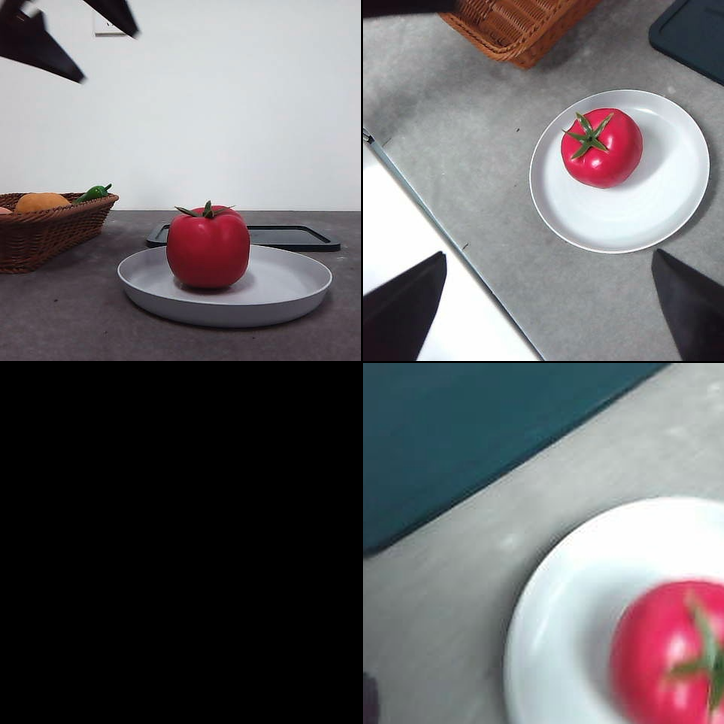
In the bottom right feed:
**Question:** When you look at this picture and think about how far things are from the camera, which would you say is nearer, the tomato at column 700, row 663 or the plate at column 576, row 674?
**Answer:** the tomato

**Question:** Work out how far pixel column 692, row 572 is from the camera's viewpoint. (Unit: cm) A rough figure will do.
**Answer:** 37 centimeters

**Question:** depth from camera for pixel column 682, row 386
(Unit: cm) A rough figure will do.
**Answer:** 43 centimeters

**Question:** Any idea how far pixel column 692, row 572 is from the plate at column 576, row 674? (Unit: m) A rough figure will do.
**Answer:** 0.09 meters

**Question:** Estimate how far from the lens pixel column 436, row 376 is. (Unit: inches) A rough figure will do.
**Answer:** 16 inches

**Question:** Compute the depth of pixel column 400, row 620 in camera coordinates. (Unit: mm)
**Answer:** 344 millimeters

